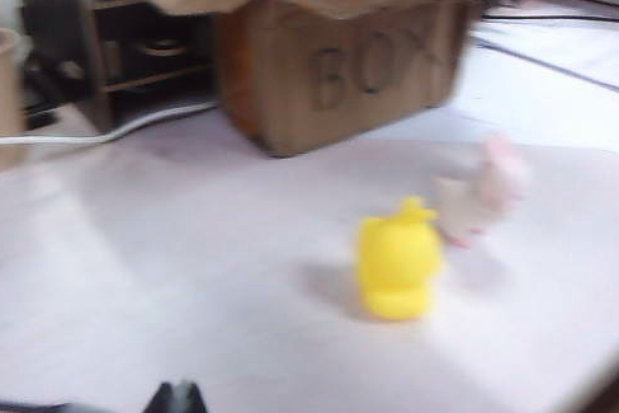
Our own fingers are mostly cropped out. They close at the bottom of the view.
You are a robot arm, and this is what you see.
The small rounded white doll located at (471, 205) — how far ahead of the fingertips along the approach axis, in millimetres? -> Looks like 212 millimetres.
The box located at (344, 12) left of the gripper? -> no
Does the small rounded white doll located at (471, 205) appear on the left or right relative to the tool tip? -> I'd say right.
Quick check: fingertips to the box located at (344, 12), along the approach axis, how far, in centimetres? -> Approximately 25.7 centimetres.
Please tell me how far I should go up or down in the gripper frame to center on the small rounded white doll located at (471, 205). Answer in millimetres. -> Move 95 millimetres down.
